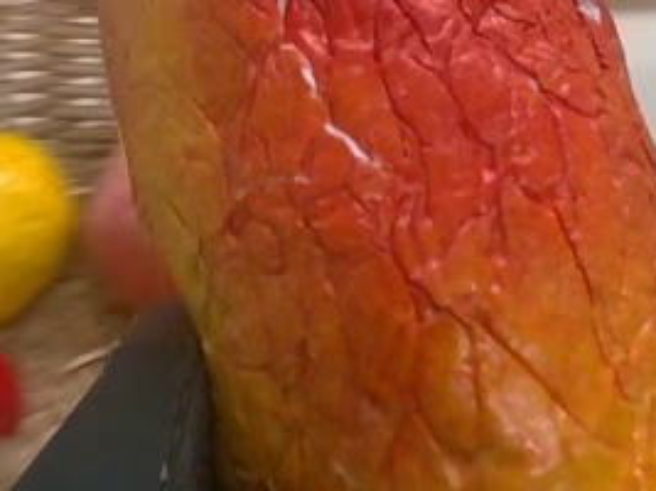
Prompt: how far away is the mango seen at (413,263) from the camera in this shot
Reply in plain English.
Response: The camera is separated from the mango seen at (413,263) by 6.6 centimeters.

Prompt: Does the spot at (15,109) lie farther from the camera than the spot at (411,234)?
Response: Yes

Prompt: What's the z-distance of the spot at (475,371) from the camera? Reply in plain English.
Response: The spot at (475,371) appears at a camera distance of 6.4 centimeters.

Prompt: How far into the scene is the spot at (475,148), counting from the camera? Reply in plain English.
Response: The range from the camera to the spot at (475,148) is 6.9 centimeters.

